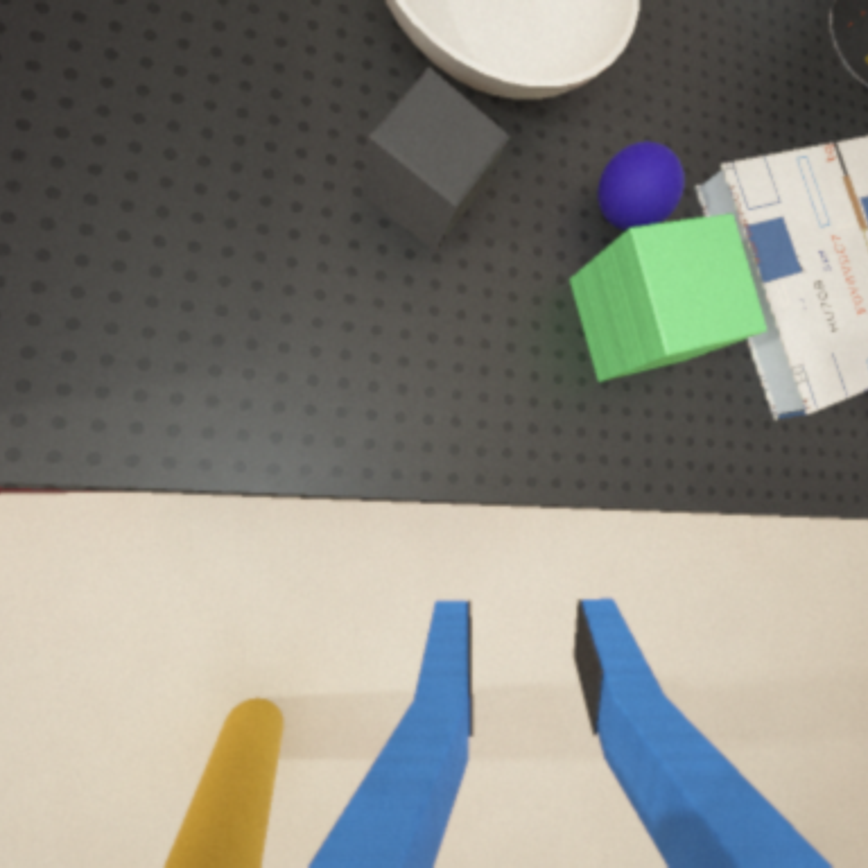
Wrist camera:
Query: Where do I need to move, side to side and up and down, to be pointing at the book at (866, 261)?
Result: Right 8.5 inches, then up 2.3 inches.
Query: Please report the left/right offset of the block at (667, 294) from the gripper.
Result: Right 2.8 inches.
Query: To point the jaws dead-on at the block at (430, 159), how much should they move horizontally and vertically in the gripper's own frame?
Result: Left 1.0 inches, then up 3.9 inches.
Query: What's the along-axis gap between the gripper tips and the book at (866, 261)?
Result: Approximately 8.8 inches.
Query: Gripper needs to go left or right to reach the ball at (640, 186)?
Result: Right.
Query: Camera view: pixel (767, 163) left or right of the gripper?
Result: Right.
Query: Left or right: which way must the jaws travel to line up with pixel (337, 186)?
Result: Left.
